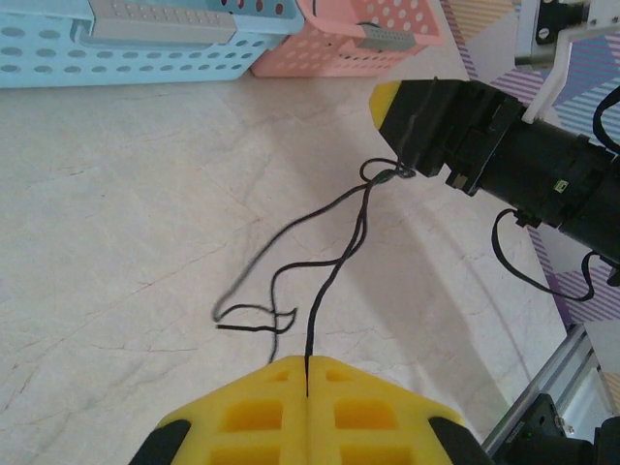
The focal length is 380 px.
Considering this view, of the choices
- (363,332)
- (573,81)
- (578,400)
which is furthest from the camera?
(573,81)

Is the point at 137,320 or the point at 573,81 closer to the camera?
the point at 137,320

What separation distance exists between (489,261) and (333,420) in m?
0.49

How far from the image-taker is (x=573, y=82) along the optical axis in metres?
0.58

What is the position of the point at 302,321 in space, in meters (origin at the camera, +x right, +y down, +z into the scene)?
(-0.001, 0.068, 0.296)

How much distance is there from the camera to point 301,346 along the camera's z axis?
11.41 inches

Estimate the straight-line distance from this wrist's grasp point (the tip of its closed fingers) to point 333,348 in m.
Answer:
0.22

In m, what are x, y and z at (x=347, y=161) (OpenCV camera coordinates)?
(0.042, -0.072, 0.378)

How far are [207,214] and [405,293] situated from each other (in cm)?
21.2

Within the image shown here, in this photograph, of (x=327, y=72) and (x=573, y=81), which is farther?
(x=573, y=81)

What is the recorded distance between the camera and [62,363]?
0.20 meters

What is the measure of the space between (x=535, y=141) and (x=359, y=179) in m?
0.17

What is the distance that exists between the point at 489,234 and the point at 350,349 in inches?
12.01

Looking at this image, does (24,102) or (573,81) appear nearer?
(24,102)

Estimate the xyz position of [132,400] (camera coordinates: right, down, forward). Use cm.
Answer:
(-9.7, 9.4, 21.3)

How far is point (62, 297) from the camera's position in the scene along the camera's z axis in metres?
0.21

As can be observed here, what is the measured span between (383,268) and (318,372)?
297mm

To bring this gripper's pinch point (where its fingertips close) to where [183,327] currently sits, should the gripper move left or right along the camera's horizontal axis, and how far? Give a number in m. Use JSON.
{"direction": "left", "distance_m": 0.078}

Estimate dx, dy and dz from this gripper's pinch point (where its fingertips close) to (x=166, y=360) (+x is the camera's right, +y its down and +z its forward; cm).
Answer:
(-8.5, 4.2, 13.7)

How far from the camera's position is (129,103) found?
258 millimetres

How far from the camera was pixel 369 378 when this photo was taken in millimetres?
77

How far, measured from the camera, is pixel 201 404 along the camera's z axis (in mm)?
69

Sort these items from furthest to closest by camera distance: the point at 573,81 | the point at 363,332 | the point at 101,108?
the point at 573,81
the point at 363,332
the point at 101,108

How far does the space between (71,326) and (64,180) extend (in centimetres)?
8.5

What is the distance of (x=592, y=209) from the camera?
21.8 centimetres

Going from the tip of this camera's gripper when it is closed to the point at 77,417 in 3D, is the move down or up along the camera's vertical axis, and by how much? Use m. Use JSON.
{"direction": "down", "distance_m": 0.061}

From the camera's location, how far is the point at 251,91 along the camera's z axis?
1.071 feet
